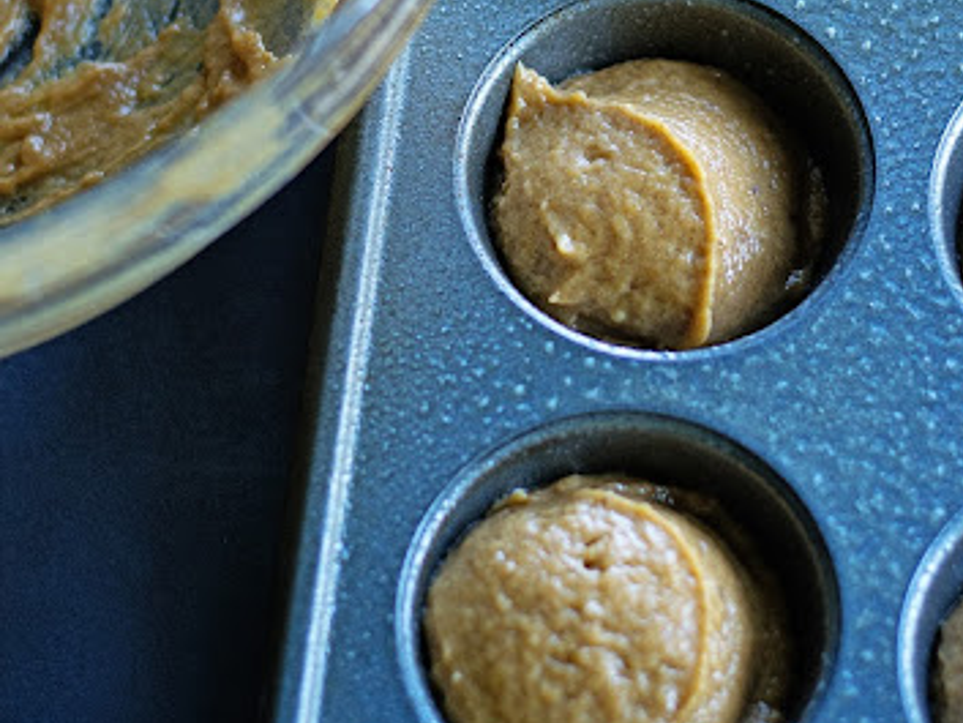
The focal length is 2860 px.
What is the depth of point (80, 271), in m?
0.416
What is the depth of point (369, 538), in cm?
46.5
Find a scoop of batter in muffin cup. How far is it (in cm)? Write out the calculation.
Location: (609, 647)
Edges: (435, 577), (781, 716)
Size in pixels = √((781 − 435)² + (716 − 577)²) = 373 px
Actual size ≈ 6.0 cm
Distance from the camera = focal length × actual size / size in pixels = 2860 × 6.0 / 373 = 46.0 cm
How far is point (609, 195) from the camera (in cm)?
49.9
